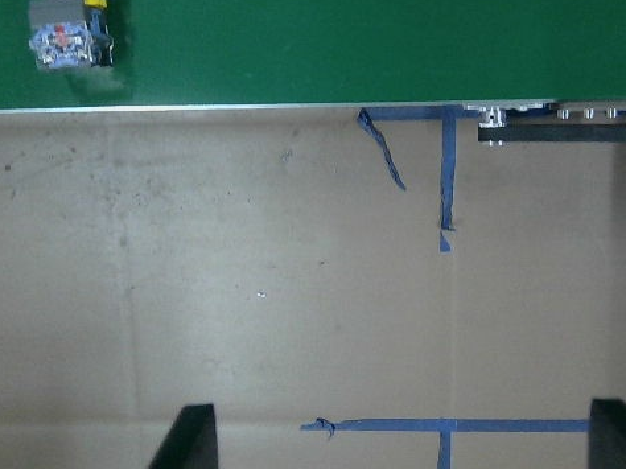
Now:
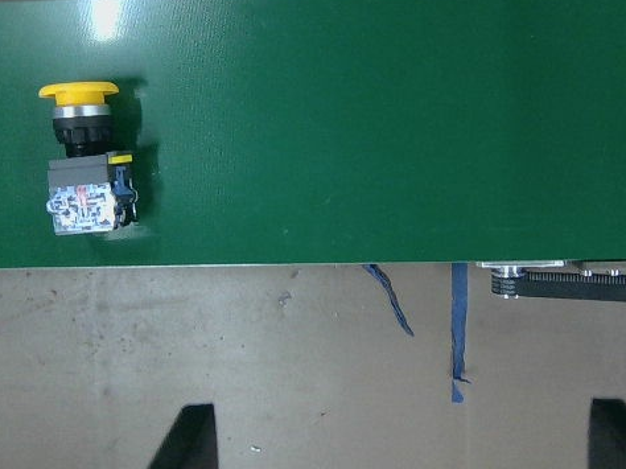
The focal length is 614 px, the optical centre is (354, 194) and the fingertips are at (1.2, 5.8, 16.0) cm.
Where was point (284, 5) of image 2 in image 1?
out of view
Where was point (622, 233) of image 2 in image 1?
[596, 74]
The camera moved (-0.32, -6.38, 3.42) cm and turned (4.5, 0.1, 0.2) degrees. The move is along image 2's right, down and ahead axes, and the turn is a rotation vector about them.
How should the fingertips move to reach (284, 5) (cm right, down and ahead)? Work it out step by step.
Same point in image 1: out of view, so can't triangulate
Estimated depth ≈ 33.4 cm
Right of the camera = (x − centre x) × depth / focal length = (284 − 354) × 33.4 / 614 = -3.8 cm
Down from the camera = (y − centre y) × depth / focal length = (5 − 194) × 33.4 / 614 = -10.3 cm
Offset = (right, down, depth) − fingertips = (-3.8, -10.3, 33.4) − (1.2, 5.8, 16.0) = (-5.0, -16.1, 17.4) cm
Between the fingers? no
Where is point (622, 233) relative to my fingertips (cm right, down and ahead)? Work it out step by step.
Same point in image 1: (596, 74)
Lens distortion: small
Without the rotation = (596, 74) rotated by (-4.5, -0.1, -0.2) degrees = (591, 123)
Disparity in y = 123 − 233 = -110 px
Pixels from centre = 123 − 194 = -71 px
Depth = (focal length × move down − pixels from centre × move ahead) / disparity = (614 × (-6.38) − (-71) × 3.42) / (-110) = (-3917.32 − (-242.82)) / (-110) = -3674.5 / (-110) = 33.4 cm
Right of the camera = (x − centre x) × depth / focal length = (622 − 354) × 33.4 / 614 = 14.6 cm
Down from the camera = (y − centre y) × depth / focal length = (233 − 194) × 33.4 / 614 = 2.1 cm
Offset = (right, down, depth) − fingertips = (14.6, 2.1, 33.4) − (1.2, 5.8, 16.0) = (13.4, -3.7, 17.4) cm
Between the fingers? no
